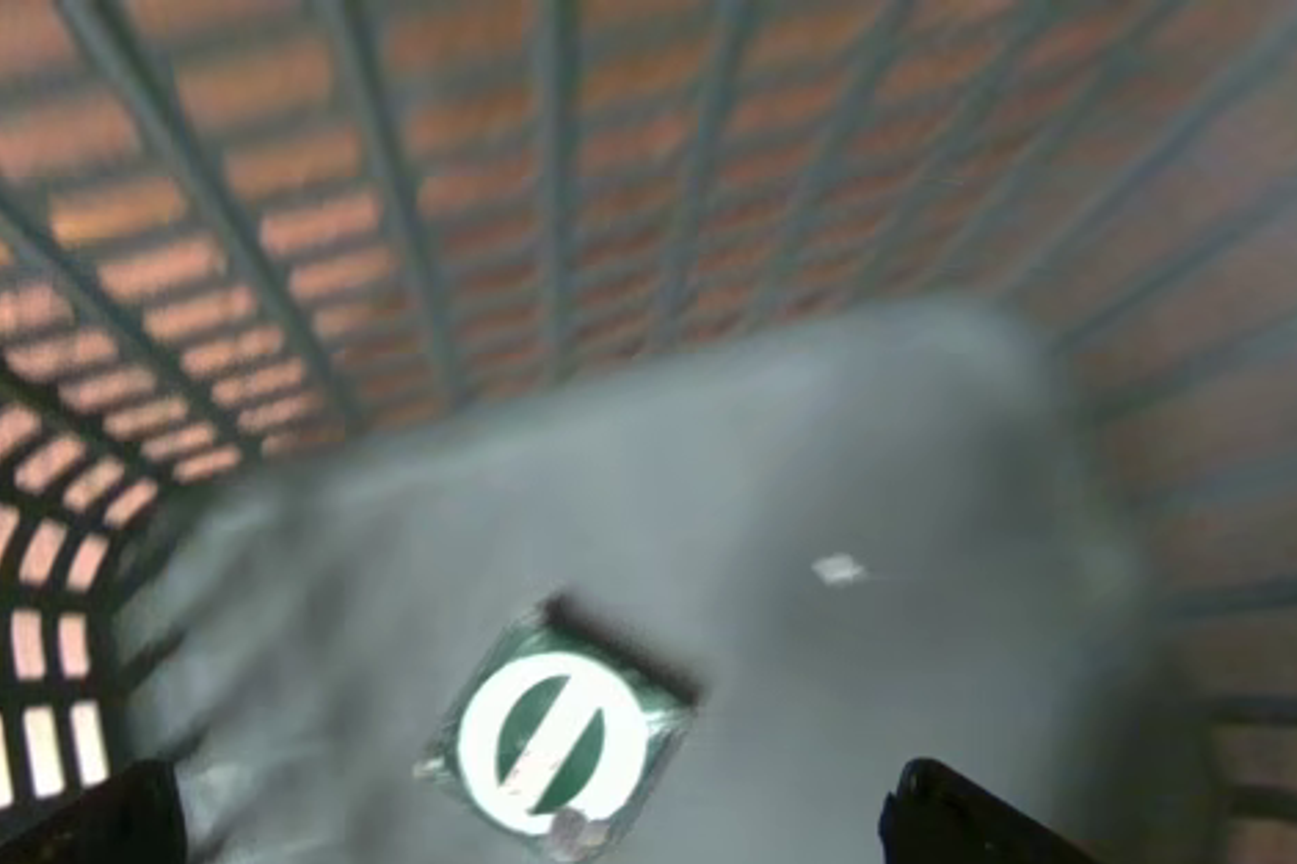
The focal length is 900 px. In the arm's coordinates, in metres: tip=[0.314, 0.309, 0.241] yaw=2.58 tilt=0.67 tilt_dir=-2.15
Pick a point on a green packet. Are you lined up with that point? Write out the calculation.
Green packet: pixel (561, 730)
Going straight down, the gripper lands at: (513, 736)
Gap right in the image ~ 0.015 m
Gap up in the image ~ 0.002 m
Image right, in the arm's axes = (cos(yaw), sin(yaw)) = (cos(2.58), sin(2.58)) = (-0.846, 0.533)
Image up, in the arm's axes = (-sin(yaw), cos(yaw)) = (-0.533, -0.846)
Move = gap right * image right + gap up * image up = 0.015 * (-0.846, 0.533) + 0.002 * (-0.533, -0.846) = (-0.014, 0.006) m
Goal = tip + move = (0.314, 0.309) + (-0.014, 0.006) = (0.300, 0.315) m
Distance to move = sqrt((-0.014)**2 + 0.006**2) = 0.015 m
Lined up (within 0.02 m)? 0.015 < 0.02, so yes
